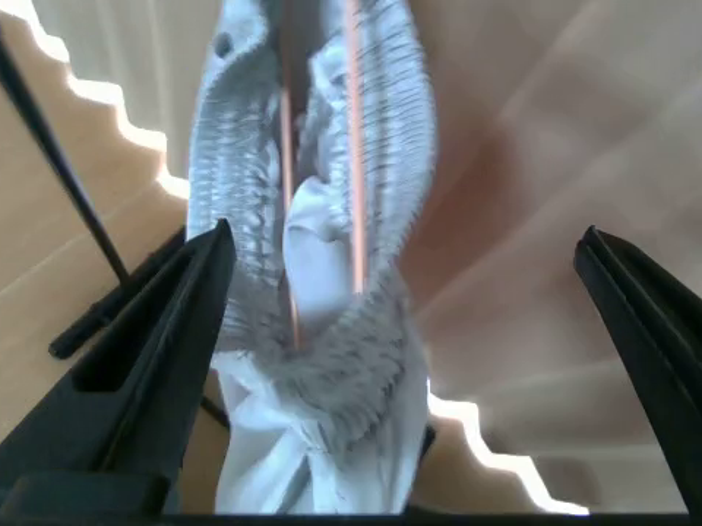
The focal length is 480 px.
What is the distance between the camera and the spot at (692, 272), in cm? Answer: 41 cm
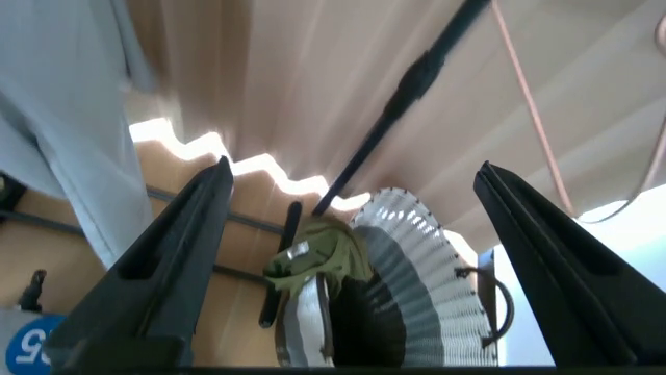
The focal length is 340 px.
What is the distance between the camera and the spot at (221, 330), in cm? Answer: 89 cm
